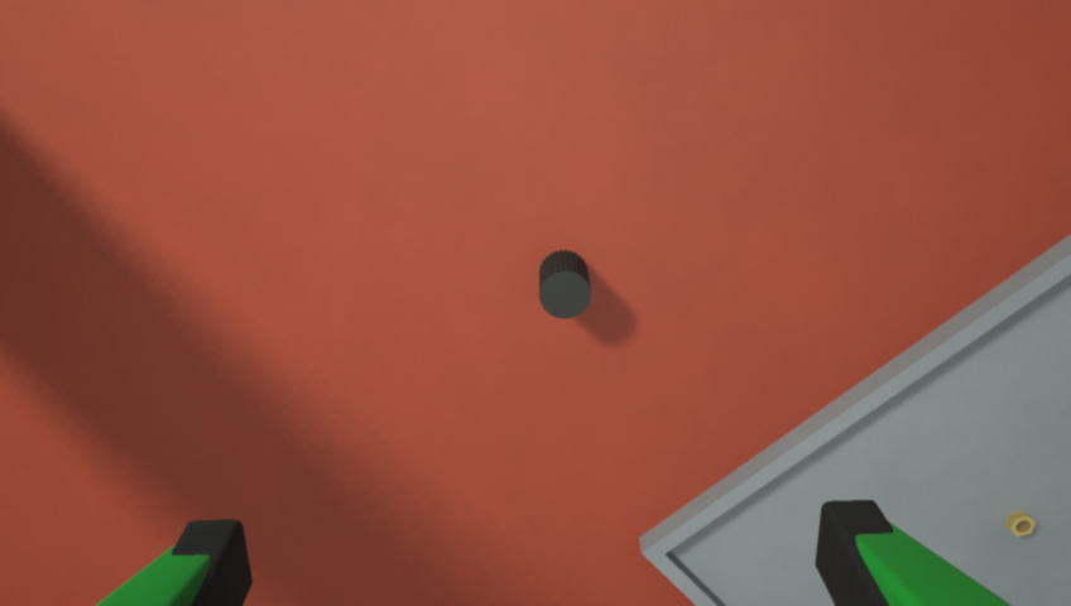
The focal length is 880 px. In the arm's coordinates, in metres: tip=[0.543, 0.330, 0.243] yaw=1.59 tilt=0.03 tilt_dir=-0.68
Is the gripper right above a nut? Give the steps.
Nut: at (1022, 527)
Where the gripper would land: (535, 125)
Gap right in the picture ≈ 0.213 m
Gap up in the picture ≈ -0.183 m
Picture right, in the arm's axes = (cos(yaw), sin(yaw)) = (cos(1.59), sin(1.59)) = (-0.019, 1.000)
Picture up, in the arm's axes = (-sin(yaw), cos(yaw)) = (-1.000, -0.019)
Move = gap right · picture right + gap up · picture up = 0.213 · (-0.019, 1.000) + (-0.183) · (-1.000, -0.019) = (0.179, 0.216) m
Target = tip + move = (0.543, 0.330) + (0.179, 0.216) = (0.722, 0.546) m
Distance to move = √(0.179² + 0.216²) = 0.281 m
Lined up (within 0.02 m)? 0.281 ≥ 0.02, so no
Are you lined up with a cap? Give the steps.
Cap: at (563, 284)
Where the gripper would land: (535, 125)
Gap right in the picture ≈ 0.009 m
Gap up in the picture ≈ -0.054 m
Picture right, in the arm's axes = (cos(yaw), sin(yaw)) = (cos(1.59), sin(1.59)) = (-0.019, 1.000)
Picture up, in the arm's axes = (-sin(yaw), cos(yaw)) = (-1.000, -0.019)
Move = gap right · picture right + gap up · picture up = 0.009 · (-0.019, 1.000) + (-0.054) · (-1.000, -0.019) = (0.054, 0.010) m
Target = tip + move = (0.543, 0.330) + (0.054, 0.010) = (0.597, 0.340) m
Distance to move = √(0.054² + 0.010²) = 0.055 m
Lined up (within 0.02 m)? 0.055 ≥ 0.02, so no
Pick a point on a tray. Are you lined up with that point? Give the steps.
Tray: at (915, 455)
Where the gripper would land: (535, 125)
Gap right in the picture ≈ 0.160 m
Gap up in the picture ≈ -0.145 m
Picture right, in the arm's axes = (cos(yaw), sin(yaw)) = (cos(1.59), sin(1.59)) = (-0.019, 1.000)
Picture up, in the arm's axes = (-sin(yaw), cos(yaw)) = (-1.000, -0.019)
Move = gap right · picture right + gap up · picture up = 0.160 · (-0.019, 1.000) + (-0.145) · (-1.000, -0.019) = (0.142, 0.163) m
Target = tip + move = (0.543, 0.330) + (0.142, 0.163) = (0.685, 0.493) m
Distance to move = √(0.142² + 0.163²) = 0.216 m
Lined up (within 0.02 m)? 0.216 ≥ 0.02, so no
